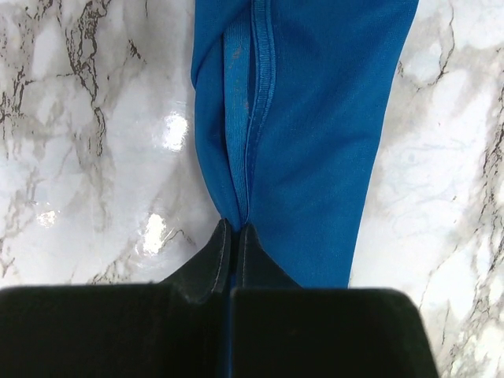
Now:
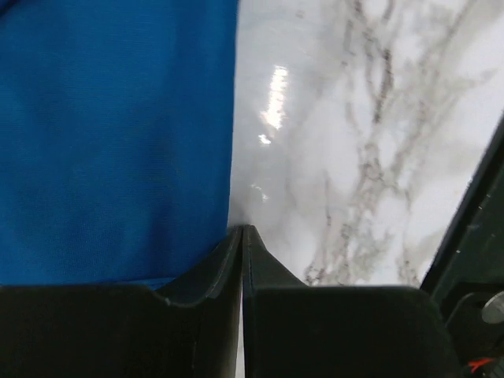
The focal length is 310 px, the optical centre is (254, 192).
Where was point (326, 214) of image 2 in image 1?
[442, 335]
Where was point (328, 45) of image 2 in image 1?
[468, 217]
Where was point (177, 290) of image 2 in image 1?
on the gripper
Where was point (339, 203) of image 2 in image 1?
[453, 327]
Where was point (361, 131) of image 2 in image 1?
[479, 275]
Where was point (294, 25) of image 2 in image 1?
[450, 204]
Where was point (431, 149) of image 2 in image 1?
out of view
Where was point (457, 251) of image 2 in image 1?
out of view
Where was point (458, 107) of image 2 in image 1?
out of view
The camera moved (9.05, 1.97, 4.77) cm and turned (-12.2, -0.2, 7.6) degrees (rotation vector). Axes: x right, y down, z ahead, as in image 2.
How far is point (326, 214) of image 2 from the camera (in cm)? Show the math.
Match in image 1: (442, 335)
Lens distortion: small
Without the rotation = (442, 335) rotated by (12.2, 0.2, -7.6) degrees = (444, 238)
Disparity in x = 444 − 326 = 118 px
Pixels from centre = 444 − 254 = 190 px
Depth = (focal length × move right − pixels from centre × move ahead) ÷ disparity = (310 × 9.05 − 190 × 4.77) ÷ 118 = (2805.5 − 906.3) ÷ 118 = 1899.2 ÷ 118 = 16.1 cm
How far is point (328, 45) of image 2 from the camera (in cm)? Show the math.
Match in image 1: (468, 217)
Lens distortion: small
Without the rotation = (468, 217) rotated by (12.2, 0.2, -7.6) degrees = (470, 122)
Disparity in x = 470 − 328 = 142 px
Pixels from centre = 470 − 254 = 216 px
Depth = (focal length × move right − pixels from centre × move ahead) ÷ disparity = (310 × 9.05 − 216 × 4.77) ÷ 142 = (2805.5 − 1030.32) ÷ 142 = 1775.18 ÷ 142 = 12.5 cm
